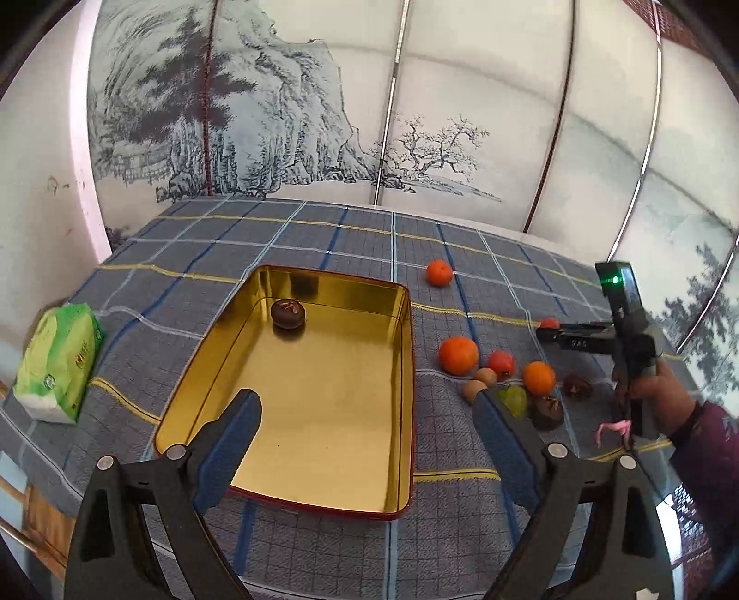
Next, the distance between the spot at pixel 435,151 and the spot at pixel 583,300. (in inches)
21.1 in
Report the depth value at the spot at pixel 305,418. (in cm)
22.8 cm
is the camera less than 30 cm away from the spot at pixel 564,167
no
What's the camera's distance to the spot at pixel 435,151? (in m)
0.677 m
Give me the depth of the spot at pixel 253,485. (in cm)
17.5 cm
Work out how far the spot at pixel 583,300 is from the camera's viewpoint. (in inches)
18.1 in
